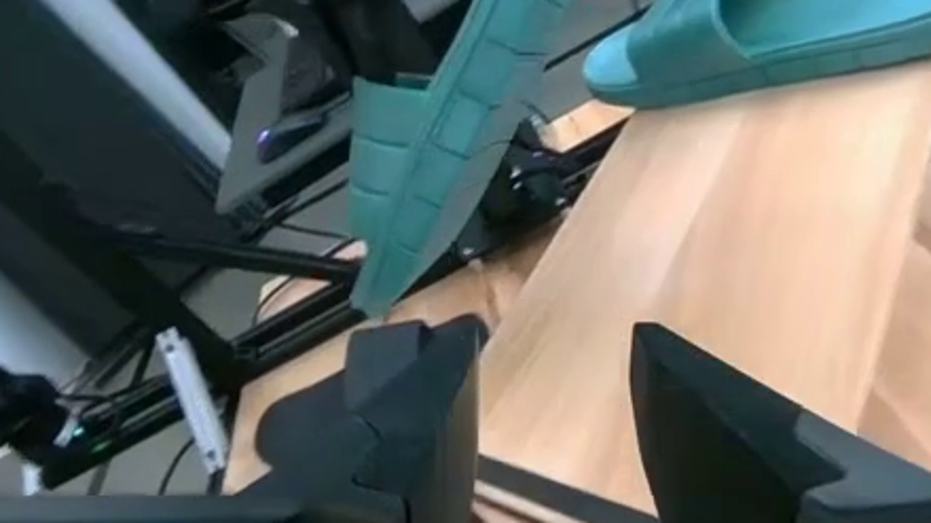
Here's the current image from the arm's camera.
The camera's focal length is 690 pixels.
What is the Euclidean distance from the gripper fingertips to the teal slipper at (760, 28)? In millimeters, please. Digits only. 400
